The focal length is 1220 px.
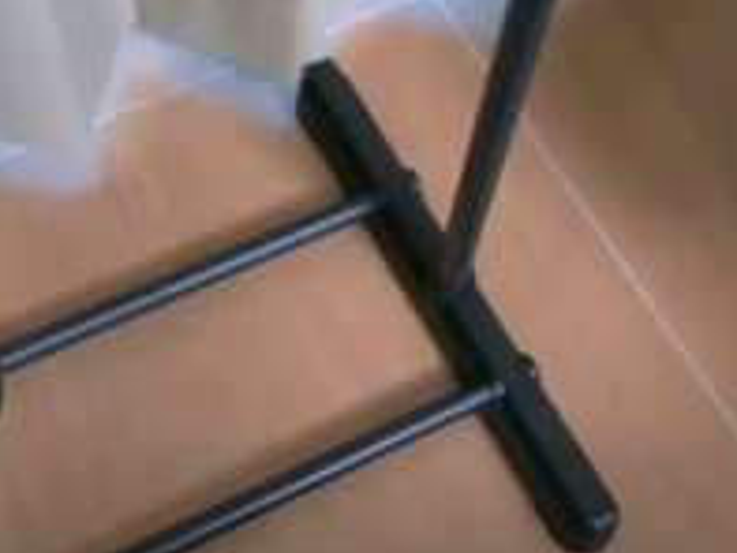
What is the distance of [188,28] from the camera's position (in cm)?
90.4

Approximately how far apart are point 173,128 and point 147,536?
32.6 centimetres

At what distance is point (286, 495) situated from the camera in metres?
0.770

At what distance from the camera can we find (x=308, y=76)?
36.26 inches

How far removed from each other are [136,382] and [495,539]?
262mm

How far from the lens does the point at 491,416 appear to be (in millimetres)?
813

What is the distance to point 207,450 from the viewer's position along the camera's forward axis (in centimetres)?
79.9

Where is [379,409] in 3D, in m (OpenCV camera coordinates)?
(0.008, 0.090, 0.822)

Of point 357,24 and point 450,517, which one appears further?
point 357,24

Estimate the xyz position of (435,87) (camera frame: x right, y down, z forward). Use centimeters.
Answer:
(5.1, -14.3, 96.3)

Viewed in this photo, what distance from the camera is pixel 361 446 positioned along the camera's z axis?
0.787 meters

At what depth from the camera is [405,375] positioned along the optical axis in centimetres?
83.6

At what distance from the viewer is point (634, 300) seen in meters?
0.879

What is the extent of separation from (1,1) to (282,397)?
30.1cm

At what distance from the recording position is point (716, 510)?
802 mm

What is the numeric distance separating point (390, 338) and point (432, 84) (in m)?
0.224

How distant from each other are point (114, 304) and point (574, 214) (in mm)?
340

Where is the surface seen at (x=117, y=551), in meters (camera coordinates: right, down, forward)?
(-0.159, 0.174, 0.761)
